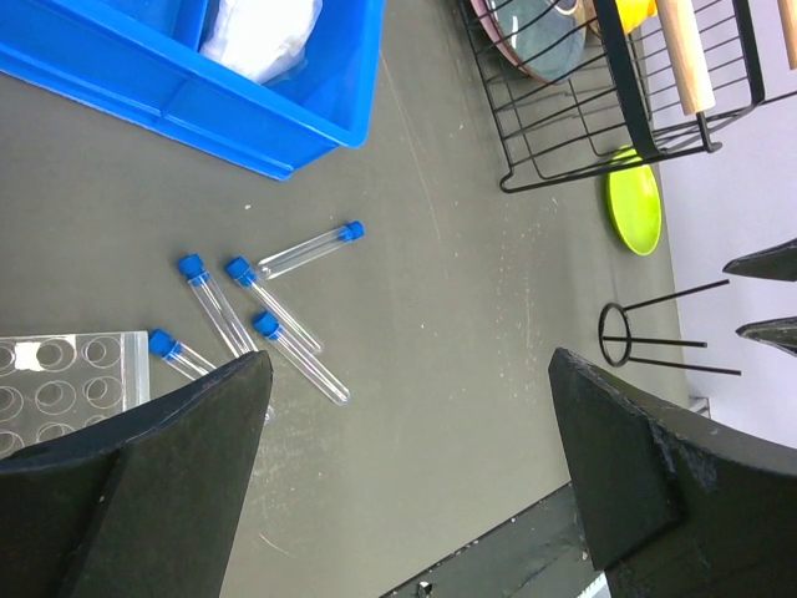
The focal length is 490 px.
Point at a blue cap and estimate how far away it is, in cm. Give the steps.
Position in the image: (239, 268)
Edge pixels: (230, 261), (252, 283)
Size in pixels = √((252 − 230)² + (283 − 261)²) = 31 px
True size ≈ 1.9 cm
Distance = focal length × true size / size in pixels = 490 × 1.9 / 31 = 30.0 cm
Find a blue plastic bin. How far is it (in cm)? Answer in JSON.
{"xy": [122, 56], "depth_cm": 21.7}
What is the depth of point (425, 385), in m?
0.401
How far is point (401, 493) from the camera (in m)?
0.375
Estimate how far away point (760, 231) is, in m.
0.733
